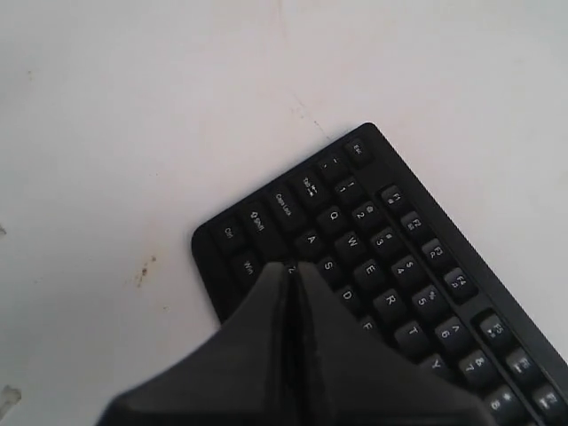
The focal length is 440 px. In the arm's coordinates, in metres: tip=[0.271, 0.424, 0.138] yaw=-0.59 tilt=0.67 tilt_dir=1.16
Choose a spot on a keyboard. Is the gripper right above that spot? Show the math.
Keyboard: pixel (351, 212)
Going straight down, the gripper lands at: (313, 324)
Error right in the picture ≈ 0.024 m
Error up in the picture ≈ 0.063 m
Picture right, in the arm's axes = (cos(yaw), sin(yaw)) = (cos(-0.59), sin(-0.59)) = (0.831, -0.556)
Picture up, in the arm's axes = (-sin(yaw), cos(yaw)) = (0.556, 0.831)
Move = error right × picture right + error up × picture up = 0.024 × (0.831, -0.556) + 0.063 × (0.556, 0.831) = (0.055, 0.039) m
Goal = tip + move = (0.271, 0.424) + (0.055, 0.039) = (0.326, 0.463) m
Length of the move = √(0.055² + 0.039²) = 0.067 m
Lined up (within 0.02 m)? 0.067 ≥ 0.02, so no
